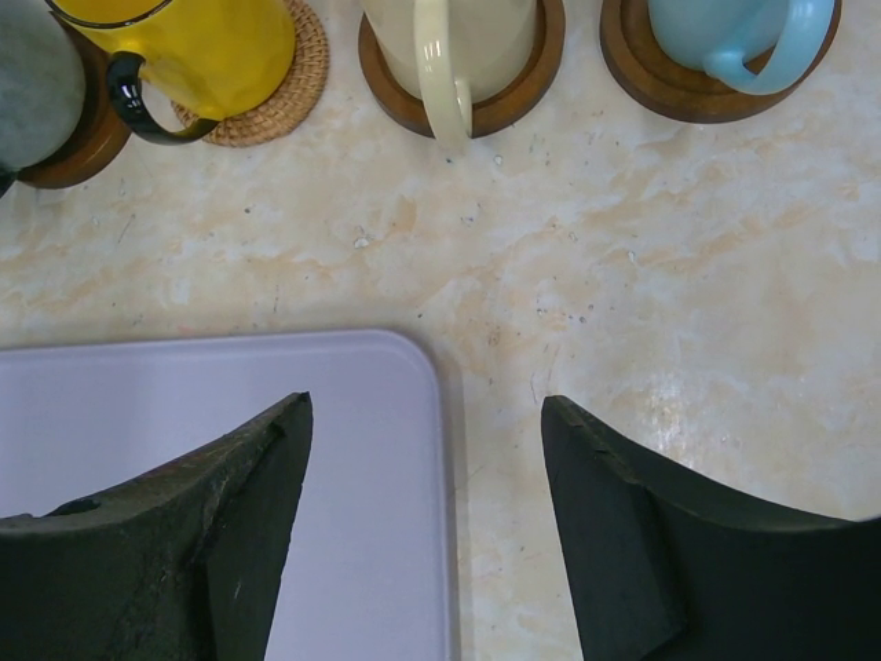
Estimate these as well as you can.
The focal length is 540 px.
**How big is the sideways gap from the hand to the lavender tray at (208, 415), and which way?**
Left by 12.1 cm

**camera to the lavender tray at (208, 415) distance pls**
29.0 cm

